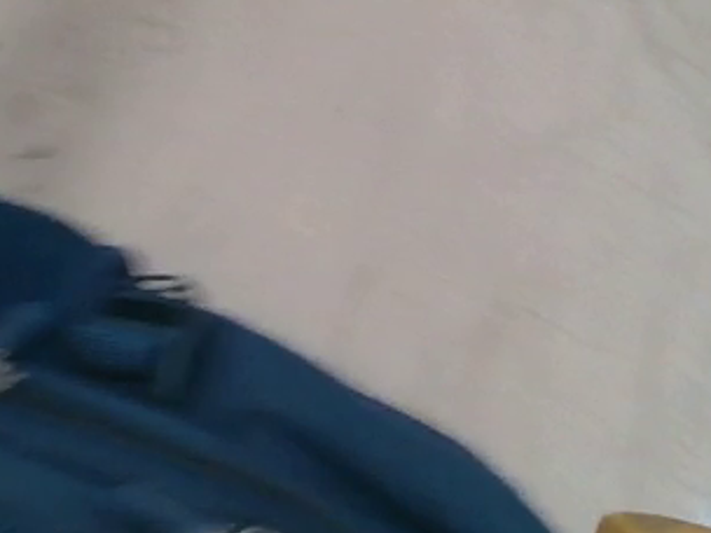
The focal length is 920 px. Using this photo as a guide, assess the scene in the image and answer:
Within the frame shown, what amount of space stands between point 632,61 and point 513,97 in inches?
1.78

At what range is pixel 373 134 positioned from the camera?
0.336 metres

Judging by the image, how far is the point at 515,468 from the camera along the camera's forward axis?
0.272m

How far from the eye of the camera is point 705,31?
0.349 meters

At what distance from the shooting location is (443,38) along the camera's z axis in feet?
1.169

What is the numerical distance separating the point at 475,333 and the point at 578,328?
0.102 ft

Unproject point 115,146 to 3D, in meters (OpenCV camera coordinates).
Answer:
(-0.092, -0.046, 0.341)

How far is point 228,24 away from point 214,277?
11.9cm

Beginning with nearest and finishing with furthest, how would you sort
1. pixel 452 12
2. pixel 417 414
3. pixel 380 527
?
pixel 380 527 < pixel 417 414 < pixel 452 12

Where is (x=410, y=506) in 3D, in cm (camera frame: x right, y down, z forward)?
(1.0, 4.7, 18.6)

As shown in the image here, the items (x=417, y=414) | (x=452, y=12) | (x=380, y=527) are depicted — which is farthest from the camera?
(x=452, y=12)

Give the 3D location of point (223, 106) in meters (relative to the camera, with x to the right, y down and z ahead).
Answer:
(-0.051, -0.062, 0.347)

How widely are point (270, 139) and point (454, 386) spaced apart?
0.382 ft

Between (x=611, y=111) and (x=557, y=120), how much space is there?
0.061 ft

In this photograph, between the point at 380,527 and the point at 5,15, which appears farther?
the point at 5,15

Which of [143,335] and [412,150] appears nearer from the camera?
[143,335]

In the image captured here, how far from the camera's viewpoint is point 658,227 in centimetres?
30.9

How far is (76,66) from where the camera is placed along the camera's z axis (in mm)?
363

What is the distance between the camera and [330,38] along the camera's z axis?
361mm

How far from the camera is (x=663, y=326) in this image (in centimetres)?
29.2

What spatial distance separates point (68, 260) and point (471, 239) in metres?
0.133

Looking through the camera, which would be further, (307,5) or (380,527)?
(307,5)

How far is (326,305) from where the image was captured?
0.302m
